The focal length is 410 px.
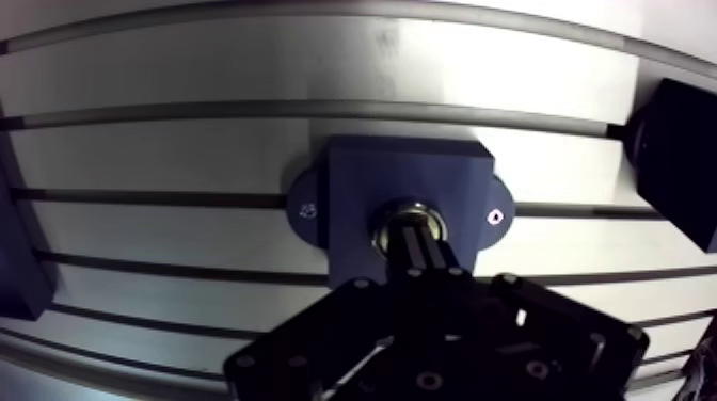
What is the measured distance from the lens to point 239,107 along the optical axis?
0.651 feet

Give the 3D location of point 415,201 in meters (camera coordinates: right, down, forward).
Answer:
(0.032, -0.002, 0.182)

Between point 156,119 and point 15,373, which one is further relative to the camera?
point 15,373

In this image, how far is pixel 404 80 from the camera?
183 mm

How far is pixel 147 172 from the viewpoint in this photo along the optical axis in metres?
0.208

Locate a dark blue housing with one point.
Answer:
(352,187)

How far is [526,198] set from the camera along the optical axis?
209mm

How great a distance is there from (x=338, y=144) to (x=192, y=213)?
96mm

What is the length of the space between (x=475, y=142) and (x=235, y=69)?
12.0 cm

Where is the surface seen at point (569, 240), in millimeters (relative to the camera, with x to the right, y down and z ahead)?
(137, 22, 220)

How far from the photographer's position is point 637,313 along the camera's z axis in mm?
248

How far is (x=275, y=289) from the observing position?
0.788ft

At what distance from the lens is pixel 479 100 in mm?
186

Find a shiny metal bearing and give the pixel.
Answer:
(432, 221)

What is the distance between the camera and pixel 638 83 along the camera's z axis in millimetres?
175

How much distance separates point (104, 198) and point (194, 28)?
12.1 centimetres

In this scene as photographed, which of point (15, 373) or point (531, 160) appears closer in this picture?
point (531, 160)

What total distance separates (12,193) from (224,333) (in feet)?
0.611

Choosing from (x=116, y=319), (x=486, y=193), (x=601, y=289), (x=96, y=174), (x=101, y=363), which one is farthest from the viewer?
(x=101, y=363)
